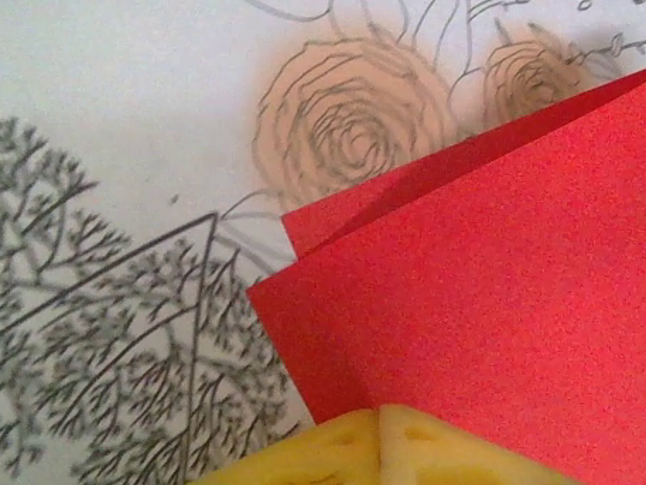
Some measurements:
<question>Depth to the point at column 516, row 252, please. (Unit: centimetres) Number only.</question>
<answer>10.0</answer>
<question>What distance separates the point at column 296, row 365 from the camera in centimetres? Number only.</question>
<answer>9.2</answer>
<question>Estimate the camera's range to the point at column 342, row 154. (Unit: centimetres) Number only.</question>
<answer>9.7</answer>
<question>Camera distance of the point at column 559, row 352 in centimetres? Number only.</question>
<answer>10.2</answer>
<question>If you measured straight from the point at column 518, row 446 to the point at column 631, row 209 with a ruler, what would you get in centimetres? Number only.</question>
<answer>5.2</answer>
